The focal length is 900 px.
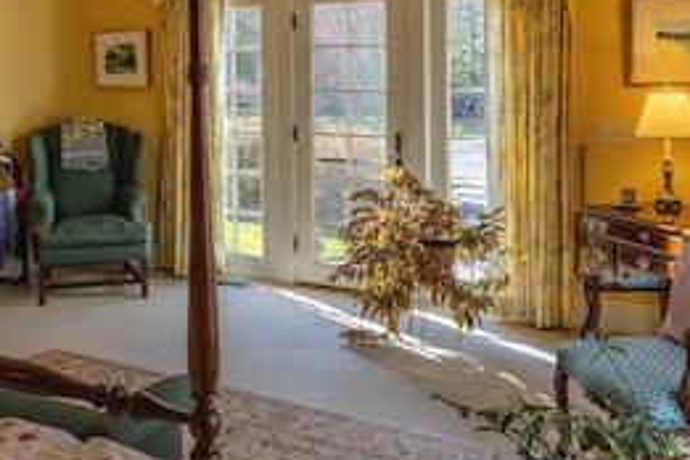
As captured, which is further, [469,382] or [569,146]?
[569,146]

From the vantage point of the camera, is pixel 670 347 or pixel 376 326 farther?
pixel 376 326

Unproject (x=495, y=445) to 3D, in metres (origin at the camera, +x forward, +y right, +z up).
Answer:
(3.66, 0.56, -0.84)

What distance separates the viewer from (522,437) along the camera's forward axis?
1.63m

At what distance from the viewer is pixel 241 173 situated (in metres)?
6.52

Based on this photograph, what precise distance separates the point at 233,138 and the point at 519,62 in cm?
212

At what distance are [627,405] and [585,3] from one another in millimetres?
2849

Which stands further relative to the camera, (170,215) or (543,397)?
(170,215)

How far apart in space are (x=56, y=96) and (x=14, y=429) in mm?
5184

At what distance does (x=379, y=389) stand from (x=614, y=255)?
133 cm

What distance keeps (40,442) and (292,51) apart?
4.70 m

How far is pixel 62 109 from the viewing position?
22.0 ft

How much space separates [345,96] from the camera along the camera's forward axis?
6.07 m

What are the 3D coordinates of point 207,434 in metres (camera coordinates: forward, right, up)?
(1.86, -0.29, -0.43)

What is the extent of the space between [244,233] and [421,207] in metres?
2.03

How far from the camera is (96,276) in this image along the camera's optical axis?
6.33 m

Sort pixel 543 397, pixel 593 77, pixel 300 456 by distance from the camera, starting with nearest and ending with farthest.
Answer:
1. pixel 300 456
2. pixel 543 397
3. pixel 593 77

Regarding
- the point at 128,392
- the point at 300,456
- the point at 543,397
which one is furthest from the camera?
the point at 543,397

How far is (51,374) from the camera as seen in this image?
192 centimetres

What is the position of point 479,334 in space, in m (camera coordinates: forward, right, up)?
(5.27, 0.73, -0.59)

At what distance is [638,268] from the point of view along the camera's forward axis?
14.7 ft

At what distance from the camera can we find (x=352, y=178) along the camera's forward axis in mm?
6118

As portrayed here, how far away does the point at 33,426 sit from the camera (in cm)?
190
